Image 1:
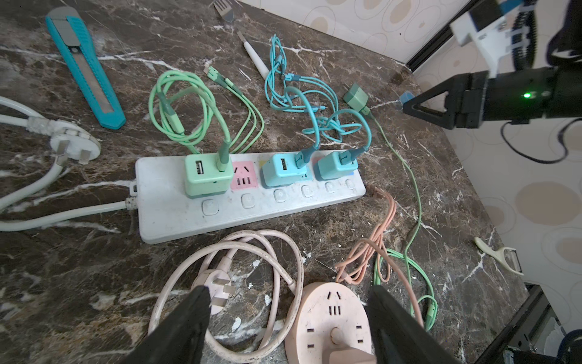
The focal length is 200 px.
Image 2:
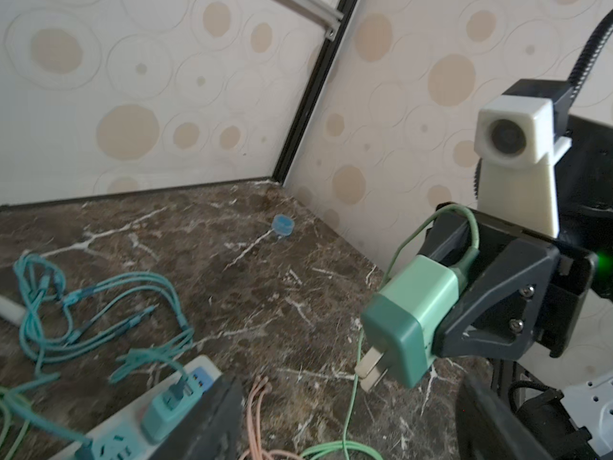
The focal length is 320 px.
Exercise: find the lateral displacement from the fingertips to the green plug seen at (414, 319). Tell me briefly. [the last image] I'd say 0.030 metres right.
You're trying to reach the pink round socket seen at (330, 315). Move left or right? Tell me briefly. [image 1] Confirmed: right.
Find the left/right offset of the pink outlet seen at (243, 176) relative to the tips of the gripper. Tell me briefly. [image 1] Approximately 0.050 metres left.
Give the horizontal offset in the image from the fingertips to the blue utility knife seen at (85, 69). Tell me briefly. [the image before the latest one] Around 0.226 metres left.
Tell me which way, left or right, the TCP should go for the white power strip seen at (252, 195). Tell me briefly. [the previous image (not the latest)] Left, that's it.
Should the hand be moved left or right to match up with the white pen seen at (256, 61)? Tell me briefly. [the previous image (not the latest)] The white pen seen at (256, 61)? left.
